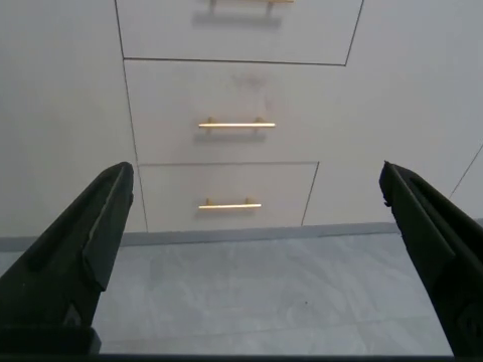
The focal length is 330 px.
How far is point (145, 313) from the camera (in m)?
0.758
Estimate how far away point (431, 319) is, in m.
0.767
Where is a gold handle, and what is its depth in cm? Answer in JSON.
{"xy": [251, 205], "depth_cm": 75.5}
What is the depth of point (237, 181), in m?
0.727
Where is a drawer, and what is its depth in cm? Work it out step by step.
Location: (179, 186)
Edge pixels: (144, 199), (308, 194)
Size in pixels = √((308 - 144)² + (199 - 194)²) = 164 px
Actual size ≈ 37.9 cm
Depth = focal length · actual size / size in pixels = 330 · 37.9 / 164 = 76.3 cm
